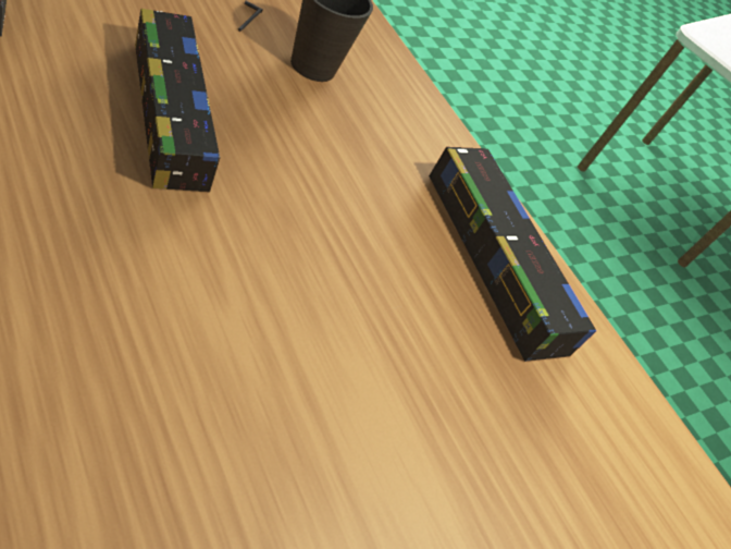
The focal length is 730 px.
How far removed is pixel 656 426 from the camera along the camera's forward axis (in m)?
0.577

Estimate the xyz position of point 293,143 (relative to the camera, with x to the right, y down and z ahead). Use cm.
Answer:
(-6.3, -11.4, 63.3)

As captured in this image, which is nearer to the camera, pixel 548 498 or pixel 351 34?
pixel 548 498

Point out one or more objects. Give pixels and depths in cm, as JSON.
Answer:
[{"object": "cup", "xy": [326, 35], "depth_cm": 66.0}, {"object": "box", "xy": [175, 104], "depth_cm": 55.1}]

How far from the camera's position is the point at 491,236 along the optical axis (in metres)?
0.597

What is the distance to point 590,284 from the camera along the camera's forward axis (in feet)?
5.998

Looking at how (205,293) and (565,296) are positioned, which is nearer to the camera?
(205,293)

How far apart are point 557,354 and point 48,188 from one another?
1.306ft

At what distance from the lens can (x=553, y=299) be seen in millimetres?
568

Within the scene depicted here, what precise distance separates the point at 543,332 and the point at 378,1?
6.668 ft

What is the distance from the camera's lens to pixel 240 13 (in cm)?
73.1

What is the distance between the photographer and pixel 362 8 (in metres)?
0.684

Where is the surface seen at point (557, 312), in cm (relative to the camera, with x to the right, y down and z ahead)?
(14.4, 2.8, 56.1)

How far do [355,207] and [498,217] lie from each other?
0.387ft

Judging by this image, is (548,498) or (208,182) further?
(208,182)

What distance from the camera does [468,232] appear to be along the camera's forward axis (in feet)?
2.045

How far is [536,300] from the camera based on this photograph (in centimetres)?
56.1

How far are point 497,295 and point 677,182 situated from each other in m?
1.933
